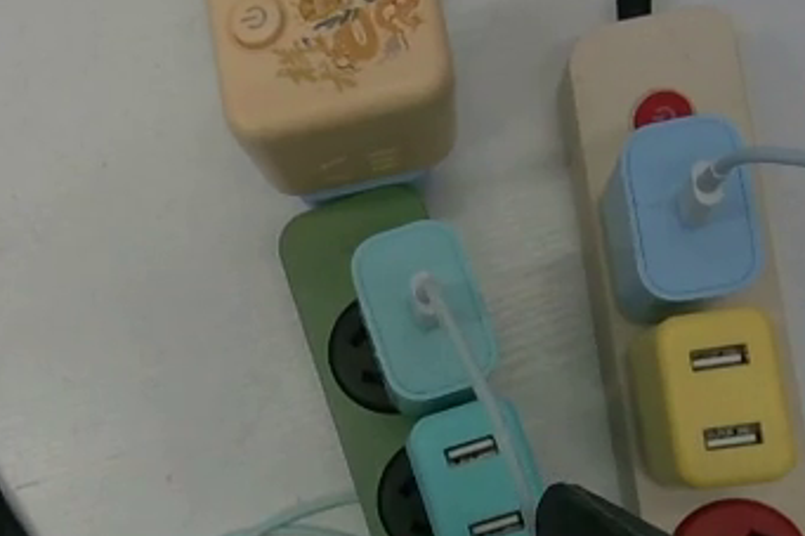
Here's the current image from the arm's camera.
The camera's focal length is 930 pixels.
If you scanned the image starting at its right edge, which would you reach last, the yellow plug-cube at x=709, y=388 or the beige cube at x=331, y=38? the beige cube
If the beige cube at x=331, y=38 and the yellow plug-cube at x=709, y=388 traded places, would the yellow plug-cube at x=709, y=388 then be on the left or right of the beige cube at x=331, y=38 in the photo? left
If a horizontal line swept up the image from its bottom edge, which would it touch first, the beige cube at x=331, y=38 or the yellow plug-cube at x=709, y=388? the yellow plug-cube
